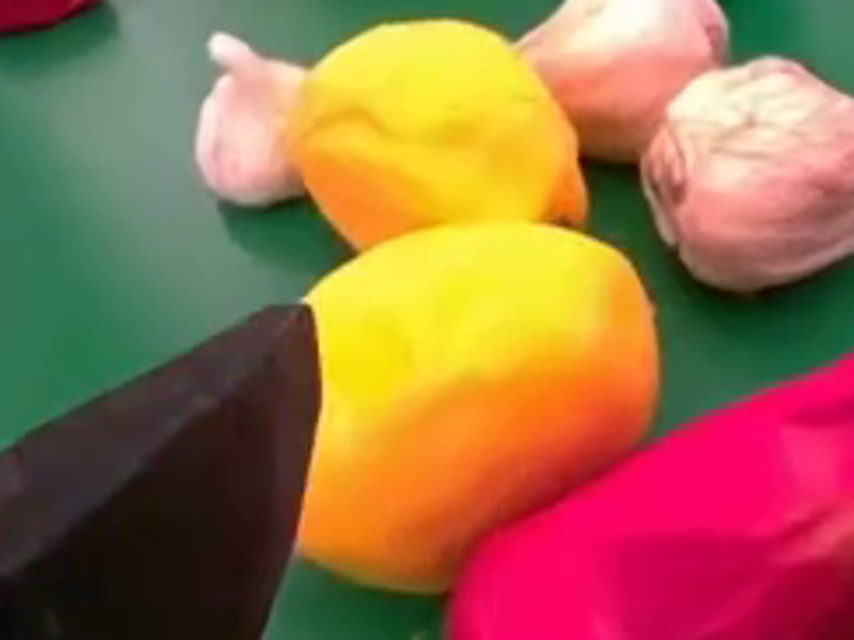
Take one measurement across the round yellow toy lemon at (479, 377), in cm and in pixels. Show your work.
Actual size ≈ 4.8 cm
Endpoints: (479, 225), (479, 536)
Size in the image = 536 − 225 = 311 px
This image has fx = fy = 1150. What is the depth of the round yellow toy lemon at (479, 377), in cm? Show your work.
Depth = focal length × actual size / size in the image = 1150 × 4.8 / 311 = 17.7 cm
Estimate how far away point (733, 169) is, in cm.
21.1
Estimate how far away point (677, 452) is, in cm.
16.7
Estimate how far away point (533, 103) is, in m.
0.219
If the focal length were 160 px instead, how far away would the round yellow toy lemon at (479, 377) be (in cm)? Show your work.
Depth = focal length × actual size / size in the image = 160 × 4.8 / 311 = 2.5 cm
